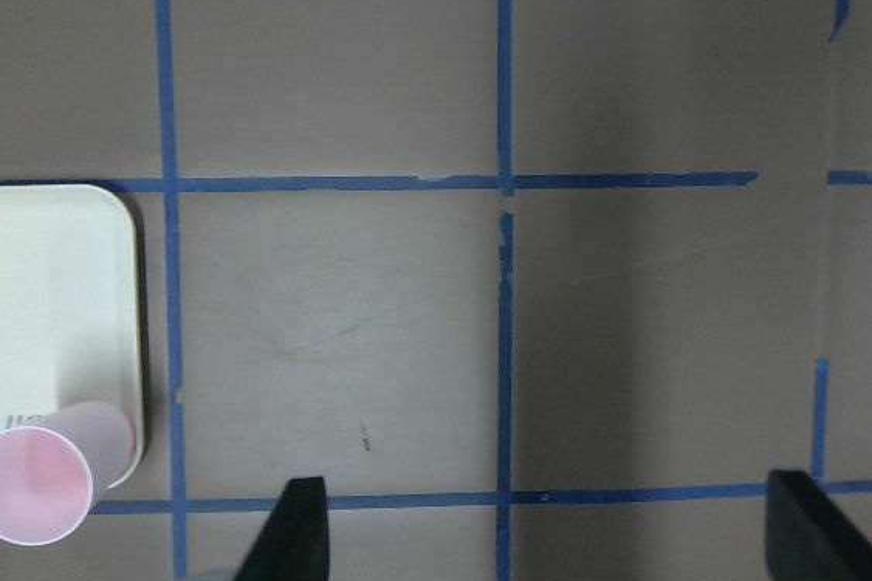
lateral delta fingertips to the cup 29.1 cm to the left
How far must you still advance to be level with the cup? ~28.2 cm
